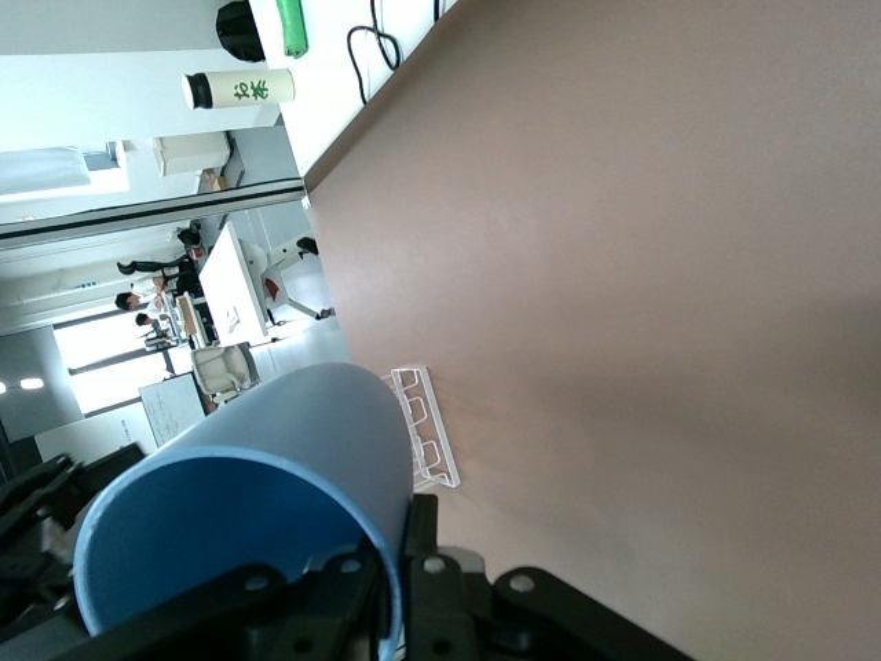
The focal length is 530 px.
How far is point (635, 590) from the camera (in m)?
0.648
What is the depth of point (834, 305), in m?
0.373
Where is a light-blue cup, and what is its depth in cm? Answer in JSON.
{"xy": [298, 468], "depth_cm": 11.5}
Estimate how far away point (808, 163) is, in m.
0.361
